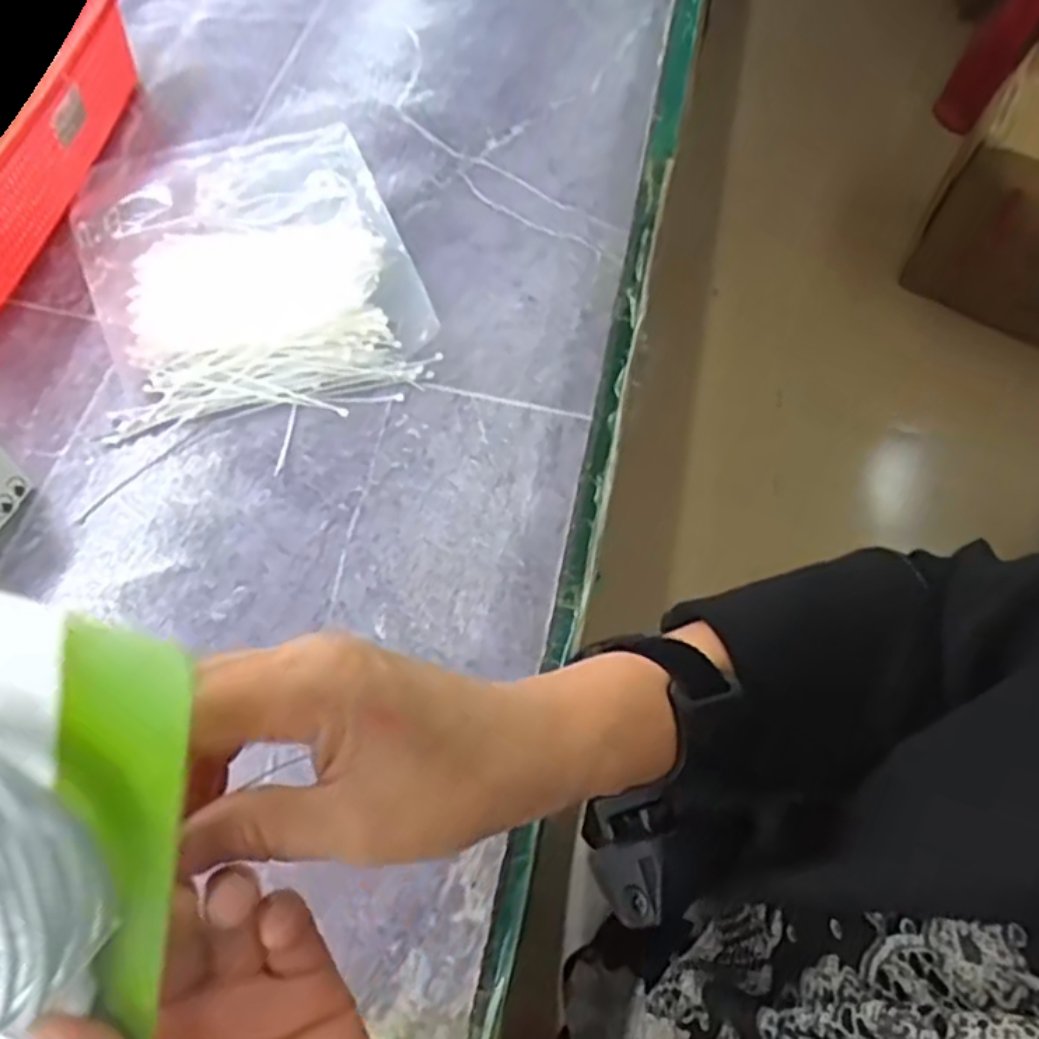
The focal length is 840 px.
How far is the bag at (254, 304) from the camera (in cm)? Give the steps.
Edges: (92, 306), (410, 256)
Actual size ≈ 20.9 cm
Size in pixels = √((410 − 92)² + (306 − 256)²) = 322 px
Distance = focal length × actual size ÷ size in pixels = 840 × 20.9 ÷ 322 = 54.5 cm
